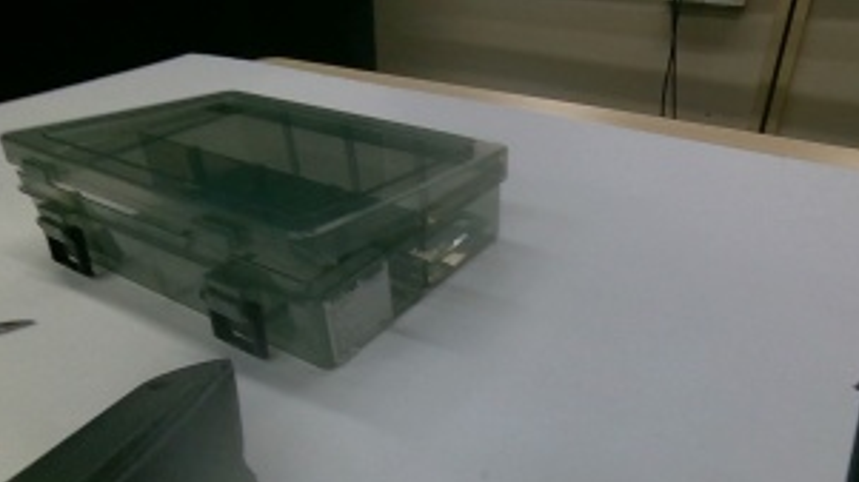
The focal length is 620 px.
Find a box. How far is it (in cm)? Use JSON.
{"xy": [326, 243], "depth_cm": 21.0}
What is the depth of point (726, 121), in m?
1.444
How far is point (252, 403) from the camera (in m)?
0.222
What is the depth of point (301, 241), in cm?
20.5
